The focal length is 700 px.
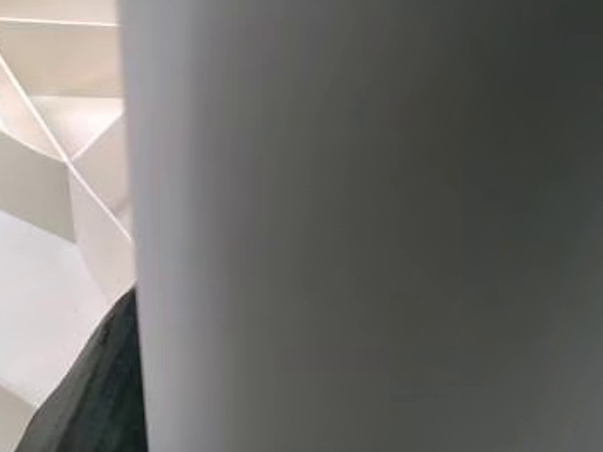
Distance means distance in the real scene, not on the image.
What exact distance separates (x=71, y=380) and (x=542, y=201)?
47 mm

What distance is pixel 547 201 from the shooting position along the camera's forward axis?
0.153ft

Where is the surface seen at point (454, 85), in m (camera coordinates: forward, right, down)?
(0.043, 0.009, -0.009)

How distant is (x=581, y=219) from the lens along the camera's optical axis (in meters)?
0.047

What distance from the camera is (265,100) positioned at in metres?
0.045

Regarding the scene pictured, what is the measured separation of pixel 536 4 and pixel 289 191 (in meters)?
0.019

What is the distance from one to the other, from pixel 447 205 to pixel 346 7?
0.048 feet

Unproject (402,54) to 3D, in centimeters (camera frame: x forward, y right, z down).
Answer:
(4.3, 0.6, -1.1)

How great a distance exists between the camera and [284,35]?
0.043m

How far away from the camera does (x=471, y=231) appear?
0.048 metres

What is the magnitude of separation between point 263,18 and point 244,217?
0.046 ft

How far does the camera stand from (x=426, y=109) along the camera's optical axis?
0.145 feet

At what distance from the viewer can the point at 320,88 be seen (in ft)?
0.145

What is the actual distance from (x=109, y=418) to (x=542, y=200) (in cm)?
4.1

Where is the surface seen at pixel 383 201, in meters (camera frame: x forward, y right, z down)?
(0.048, 0.006, -0.002)

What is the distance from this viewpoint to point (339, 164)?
4.7cm

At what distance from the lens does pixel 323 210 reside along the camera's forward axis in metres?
0.048
